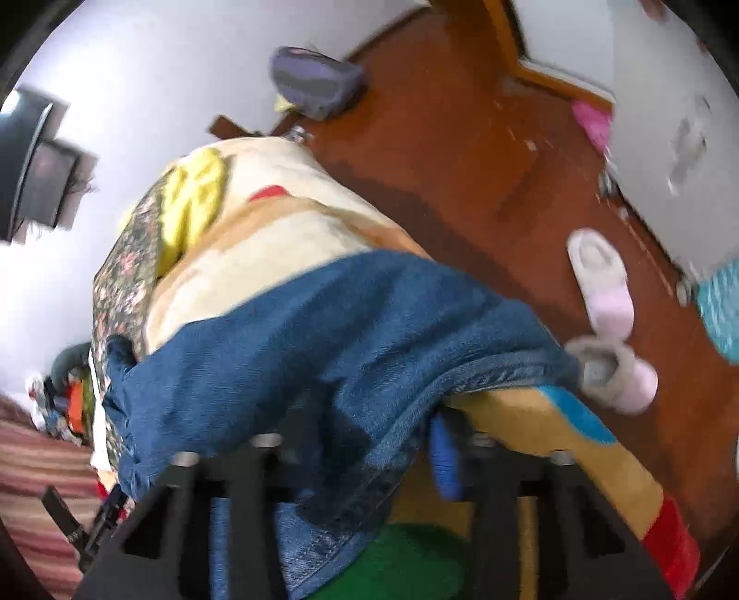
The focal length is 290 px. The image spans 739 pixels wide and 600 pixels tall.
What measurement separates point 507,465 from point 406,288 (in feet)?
0.268

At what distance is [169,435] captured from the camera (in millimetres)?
92

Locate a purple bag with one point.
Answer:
[314, 83]

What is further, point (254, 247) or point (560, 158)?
point (560, 158)

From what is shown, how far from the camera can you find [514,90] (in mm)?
663

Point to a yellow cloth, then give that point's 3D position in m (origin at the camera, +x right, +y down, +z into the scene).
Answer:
(194, 203), at (-0.244, -0.148, 0.313)

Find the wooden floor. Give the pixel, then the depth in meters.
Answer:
[462,161], 0.726 meters

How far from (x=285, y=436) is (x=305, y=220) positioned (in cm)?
15.6

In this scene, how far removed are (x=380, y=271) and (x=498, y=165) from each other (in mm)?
751

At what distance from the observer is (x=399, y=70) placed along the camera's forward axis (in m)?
0.975

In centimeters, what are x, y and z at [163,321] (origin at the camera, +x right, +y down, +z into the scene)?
(-17.1, 0.9, 18.7)

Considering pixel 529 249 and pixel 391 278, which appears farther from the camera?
pixel 529 249

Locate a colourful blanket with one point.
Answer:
(577, 438)

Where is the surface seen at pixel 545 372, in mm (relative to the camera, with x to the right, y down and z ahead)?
(66, 23, 92)

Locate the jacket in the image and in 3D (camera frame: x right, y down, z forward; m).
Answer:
[347,323], at (-0.011, 0.005, 0.120)

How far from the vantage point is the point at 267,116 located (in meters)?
1.176

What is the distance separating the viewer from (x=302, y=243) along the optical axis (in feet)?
0.589

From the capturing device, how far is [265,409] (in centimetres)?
10.3

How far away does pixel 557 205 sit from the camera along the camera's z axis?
0.558 meters

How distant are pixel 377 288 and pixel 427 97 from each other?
1120mm

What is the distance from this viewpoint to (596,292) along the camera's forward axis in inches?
17.50

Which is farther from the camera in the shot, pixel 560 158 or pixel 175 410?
pixel 560 158
